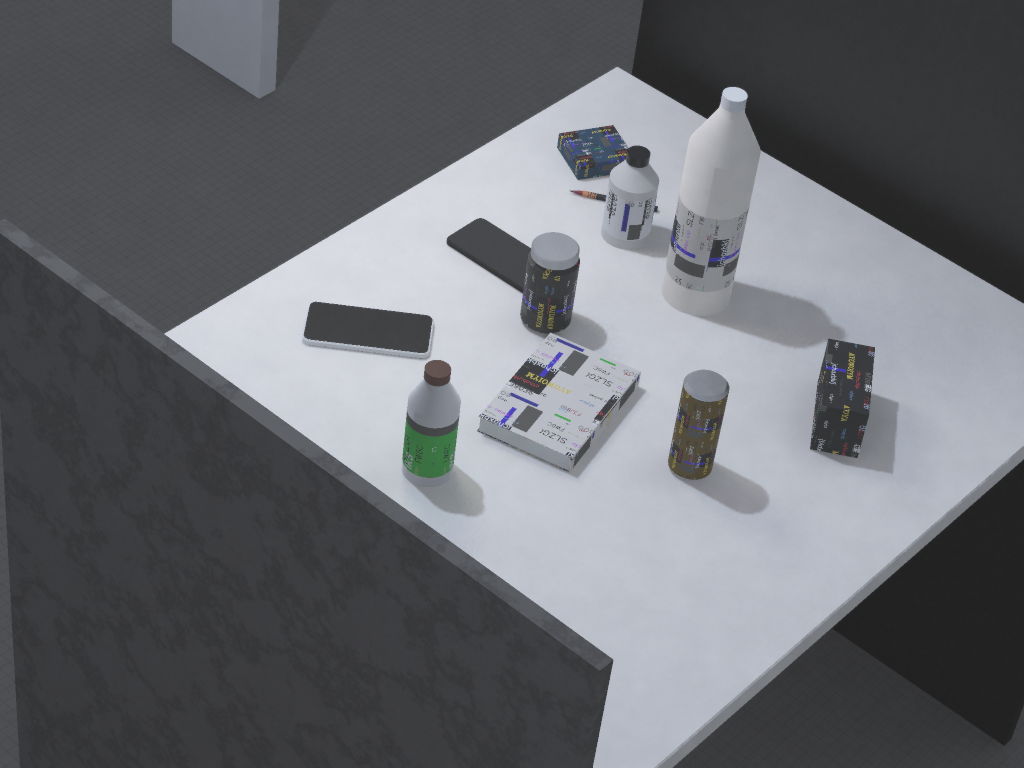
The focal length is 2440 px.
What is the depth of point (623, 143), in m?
3.293
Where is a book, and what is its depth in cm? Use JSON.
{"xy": [559, 402], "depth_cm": 289.8}
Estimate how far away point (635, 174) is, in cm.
310.0
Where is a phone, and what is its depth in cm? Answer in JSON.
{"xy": [492, 251], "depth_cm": 312.1}
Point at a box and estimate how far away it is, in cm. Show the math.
Position in the image: (843, 398)
Opposite edges: (836, 453), (849, 343)
Apparent size = √((849 - 836)² + (453 - 343)²) = 111 px
Real size ≈ 14.0 cm
Depth = focal length · real size / apparent size = 2440 · 14.0 / 111 = 307.7 cm
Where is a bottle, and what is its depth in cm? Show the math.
Position in the image: (712, 209)
Opposite edges: (679, 194), (748, 208)
Apparent size = √((748 - 679)² + (208 - 194)²) = 70 px
Real size ≈ 8.7 cm
Depth = focal length · real size / apparent size = 2440 · 8.7 / 70 = 303.3 cm
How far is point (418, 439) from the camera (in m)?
2.759
